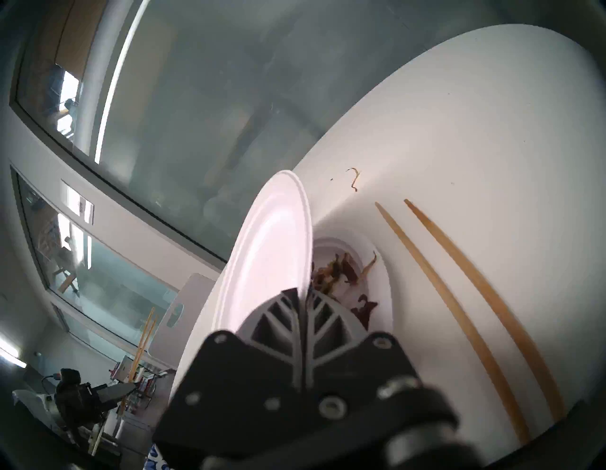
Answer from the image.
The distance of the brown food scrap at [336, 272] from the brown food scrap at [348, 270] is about 1.4 cm.
